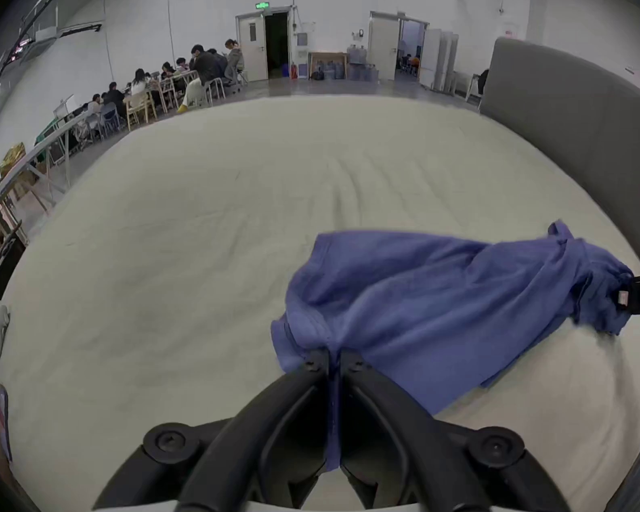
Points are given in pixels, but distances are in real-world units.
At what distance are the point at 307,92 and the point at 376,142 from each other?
13.741ft

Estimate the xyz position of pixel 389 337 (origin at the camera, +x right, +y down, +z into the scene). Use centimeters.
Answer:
(4.6, 5.5, 14.4)

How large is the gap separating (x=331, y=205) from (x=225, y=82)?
16.883 feet

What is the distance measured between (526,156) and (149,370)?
3.468ft

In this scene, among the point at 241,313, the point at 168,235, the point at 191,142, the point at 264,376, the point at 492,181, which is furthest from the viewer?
the point at 191,142

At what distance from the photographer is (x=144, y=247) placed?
274 millimetres

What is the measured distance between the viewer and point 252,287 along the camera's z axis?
0.758 feet

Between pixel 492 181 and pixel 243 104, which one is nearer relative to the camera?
pixel 492 181

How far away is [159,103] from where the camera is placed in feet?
11.634

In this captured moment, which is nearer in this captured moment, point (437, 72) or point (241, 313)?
point (241, 313)

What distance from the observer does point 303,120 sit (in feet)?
1.927

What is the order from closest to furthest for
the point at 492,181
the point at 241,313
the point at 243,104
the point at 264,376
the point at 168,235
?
the point at 264,376 < the point at 241,313 < the point at 168,235 < the point at 492,181 < the point at 243,104

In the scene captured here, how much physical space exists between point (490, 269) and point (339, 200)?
0.221 meters

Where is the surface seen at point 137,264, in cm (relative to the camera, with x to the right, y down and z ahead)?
(-25.3, 1.3, 25.3)

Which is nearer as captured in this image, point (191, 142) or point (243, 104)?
point (191, 142)

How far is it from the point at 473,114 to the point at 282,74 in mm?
6687

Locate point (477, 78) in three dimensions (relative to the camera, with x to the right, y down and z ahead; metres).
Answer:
(3.868, -4.513, 3.669)

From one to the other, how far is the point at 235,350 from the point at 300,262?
114 mm

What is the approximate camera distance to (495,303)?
0.475 ft

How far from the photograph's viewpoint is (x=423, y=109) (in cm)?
75.4

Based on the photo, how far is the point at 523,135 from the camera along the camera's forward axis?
669 millimetres

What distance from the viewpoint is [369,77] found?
457.2 cm

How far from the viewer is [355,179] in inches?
14.11
